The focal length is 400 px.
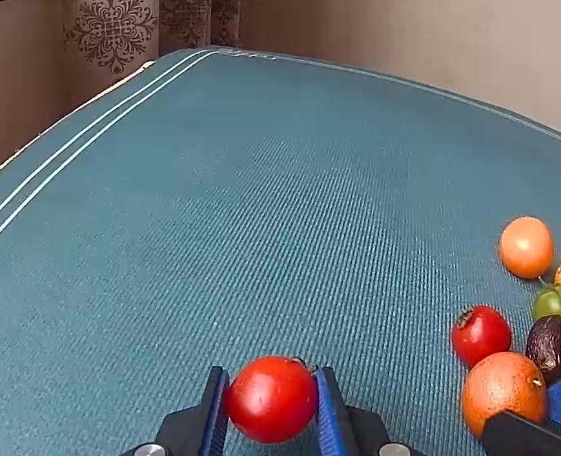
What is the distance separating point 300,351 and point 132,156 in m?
0.18

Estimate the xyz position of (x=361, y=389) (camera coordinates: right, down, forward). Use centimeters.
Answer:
(3.3, 6.5, 14.9)

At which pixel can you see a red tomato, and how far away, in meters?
[272, 398], 0.105 meters

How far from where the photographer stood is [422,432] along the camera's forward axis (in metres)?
0.14

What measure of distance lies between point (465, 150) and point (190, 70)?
0.984 feet

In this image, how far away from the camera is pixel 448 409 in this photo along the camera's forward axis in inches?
5.72

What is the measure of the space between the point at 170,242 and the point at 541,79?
1619 mm

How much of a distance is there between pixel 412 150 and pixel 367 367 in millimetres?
223

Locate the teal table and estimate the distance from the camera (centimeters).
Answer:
(209, 219), 22.0 centimeters

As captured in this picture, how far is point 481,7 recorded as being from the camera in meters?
1.15

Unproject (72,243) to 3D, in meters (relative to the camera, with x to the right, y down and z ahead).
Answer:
(-0.112, 0.006, 0.194)

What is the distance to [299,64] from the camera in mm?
491

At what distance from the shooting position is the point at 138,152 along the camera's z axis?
0.27 meters

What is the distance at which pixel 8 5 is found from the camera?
0.38 m

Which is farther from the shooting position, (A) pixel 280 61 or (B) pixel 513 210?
(A) pixel 280 61

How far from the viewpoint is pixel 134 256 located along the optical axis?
0.632 feet

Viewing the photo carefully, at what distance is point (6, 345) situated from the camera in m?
0.14

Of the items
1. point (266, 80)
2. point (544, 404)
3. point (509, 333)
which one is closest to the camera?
point (544, 404)

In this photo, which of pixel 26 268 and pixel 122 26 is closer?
pixel 26 268
